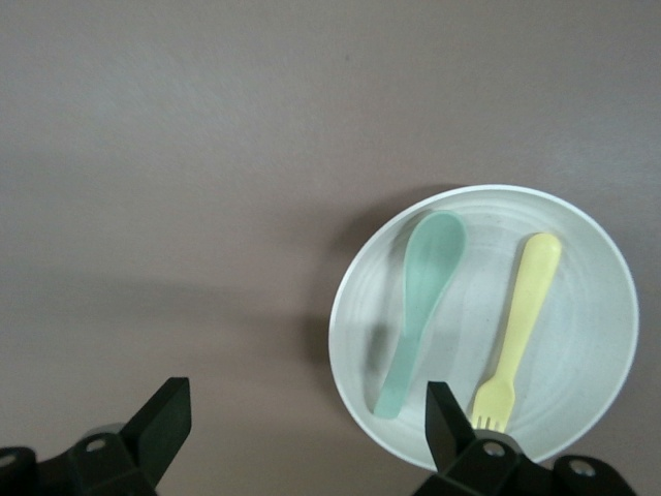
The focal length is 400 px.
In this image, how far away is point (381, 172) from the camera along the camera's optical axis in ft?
0.895

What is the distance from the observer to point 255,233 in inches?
10.94

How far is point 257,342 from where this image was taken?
290mm

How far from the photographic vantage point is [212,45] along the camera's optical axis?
0.850 feet

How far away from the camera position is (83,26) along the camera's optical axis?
0.841 ft

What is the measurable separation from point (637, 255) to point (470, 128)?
0.502 ft

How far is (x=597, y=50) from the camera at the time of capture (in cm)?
26.2

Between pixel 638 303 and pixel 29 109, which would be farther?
pixel 638 303

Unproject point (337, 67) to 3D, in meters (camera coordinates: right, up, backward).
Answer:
(0.002, 0.121, -0.262)

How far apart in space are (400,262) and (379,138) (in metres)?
0.086

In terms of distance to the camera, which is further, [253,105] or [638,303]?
[638,303]

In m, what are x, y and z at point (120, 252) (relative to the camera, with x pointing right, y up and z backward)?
(-0.150, 0.000, -0.279)

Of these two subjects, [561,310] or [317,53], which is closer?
[317,53]

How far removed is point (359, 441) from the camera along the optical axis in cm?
30.4

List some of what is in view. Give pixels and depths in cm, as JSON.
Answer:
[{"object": "fork", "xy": [523, 319], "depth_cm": 27.2}, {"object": "plate", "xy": [478, 311], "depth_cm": 28.5}]

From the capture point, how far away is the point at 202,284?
0.283 m

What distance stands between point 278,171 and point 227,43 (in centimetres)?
8.7

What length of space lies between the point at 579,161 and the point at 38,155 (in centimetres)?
36.9
